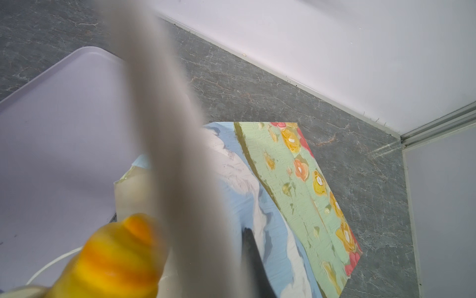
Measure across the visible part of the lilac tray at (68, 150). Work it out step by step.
True size ≈ 35.6 cm
Edge pixels: (70, 54), (70, 250)
Size in pixels = 250 - 54 = 196 px
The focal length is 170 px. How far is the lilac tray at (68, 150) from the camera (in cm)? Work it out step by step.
Distance = focal length × true size / size in pixels = 170 × 35.6 / 196 = 30.9 cm
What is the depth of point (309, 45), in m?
0.435
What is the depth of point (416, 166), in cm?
47.2
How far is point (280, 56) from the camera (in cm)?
48.1
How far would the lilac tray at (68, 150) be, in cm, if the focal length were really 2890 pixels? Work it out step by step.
Distance = focal length × true size / size in pixels = 2890 × 35.6 / 196 = 524.9 cm
